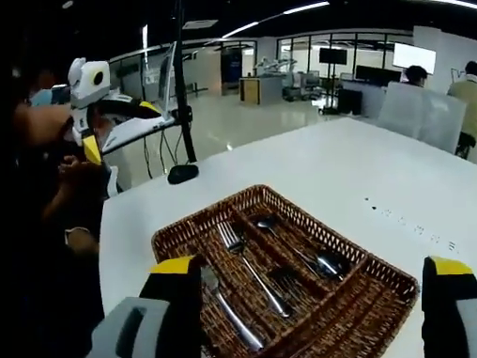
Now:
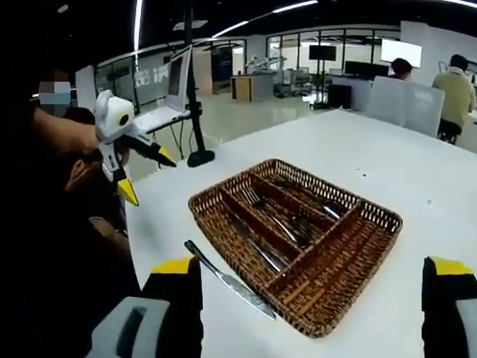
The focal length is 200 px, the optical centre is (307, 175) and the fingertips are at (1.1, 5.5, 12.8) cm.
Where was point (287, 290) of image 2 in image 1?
out of view
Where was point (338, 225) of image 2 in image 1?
[334, 295]
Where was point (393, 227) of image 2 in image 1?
[406, 291]
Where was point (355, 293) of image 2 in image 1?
out of view
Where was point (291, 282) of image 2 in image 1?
out of view
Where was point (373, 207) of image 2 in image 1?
[382, 266]
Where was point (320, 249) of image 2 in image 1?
[307, 323]
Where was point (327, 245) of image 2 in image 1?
[316, 316]
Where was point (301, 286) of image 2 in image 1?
out of view
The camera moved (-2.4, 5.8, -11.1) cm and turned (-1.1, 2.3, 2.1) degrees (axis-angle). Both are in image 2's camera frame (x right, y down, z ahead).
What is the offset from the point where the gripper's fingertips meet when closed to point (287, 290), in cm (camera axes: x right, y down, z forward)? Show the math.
Same point in image 1: out of view, so can't triangulate
Estimated depth ≈ 25.4 cm
Right of the camera ≈ -2.9 cm
Down from the camera ≈ 16.8 cm
From the fingertips = (right, down, depth) − fingertips = (-2.9, 16.8, 25.4) − (1.1, 5.5, 12.8) = (-4.0, 11.3, 12.6) cm
Is that point where the fingertips would close? no
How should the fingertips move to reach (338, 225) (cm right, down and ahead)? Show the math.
Same point in image 1: (334, 295)
Lens distortion: too large to triangulate
Estimated depth ≈ 32.6 cm
Right of the camera ≈ 5.1 cm
Down from the camera ≈ 8.5 cm
From the fingertips = (right, down, depth) − fingertips = (5.1, 8.5, 32.6) − (1.1, 5.5, 12.8) = (4.0, 3.0, 19.8) cm
Is that point where the fingertips would close? no
